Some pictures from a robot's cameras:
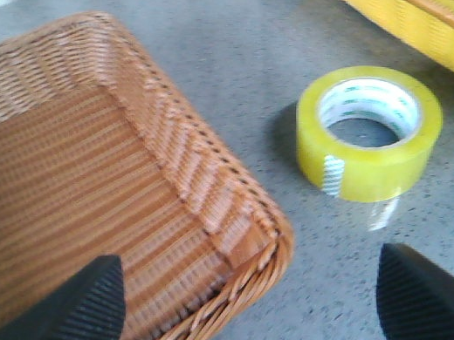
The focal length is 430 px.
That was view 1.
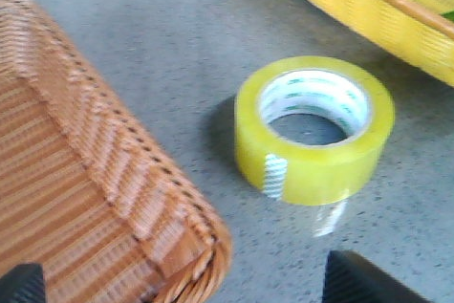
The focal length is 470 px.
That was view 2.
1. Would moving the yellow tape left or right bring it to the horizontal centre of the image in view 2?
left
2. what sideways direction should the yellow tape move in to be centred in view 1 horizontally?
left
